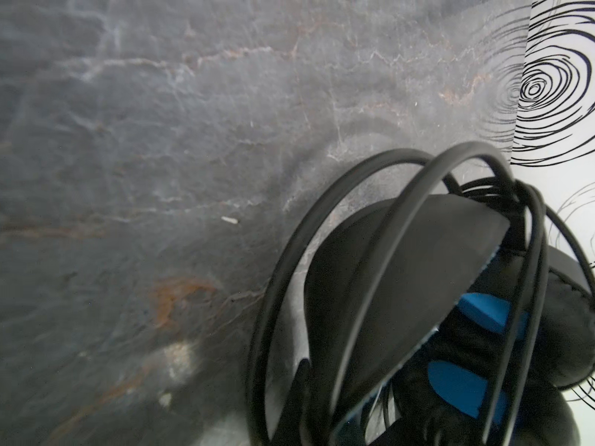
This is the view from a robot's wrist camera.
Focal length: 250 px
Input: What depth does the camera see the spot at pixel (48, 135) at (cm)?
Output: 5.6 cm.
Input: Where along the depth axis is the spot at pixel (196, 87), counting from the camera (cm)?
Output: 7.3 cm.
Input: The spot at pixel (124, 417) — depth (cm)?
Output: 7.0 cm.
Input: What depth does the camera see the spot at pixel (111, 345) at (cm)?
Output: 6.6 cm.
Input: Give me the range from the camera to the spot at pixel (223, 376). Answer in cm.
Output: 8.8 cm.
Input: What's the range from the camera to the spot at pixel (266, 49) (cm)?
Output: 8.6 cm.
Input: What depth would a depth sensor at the camera report for the spot at pixel (186, 297) (cm)?
Output: 7.7 cm.
Input: How much distance lies between the spot at pixel (124, 417) and the spot at pixel (266, 49), point to point (cm)?
Output: 11.1 cm.
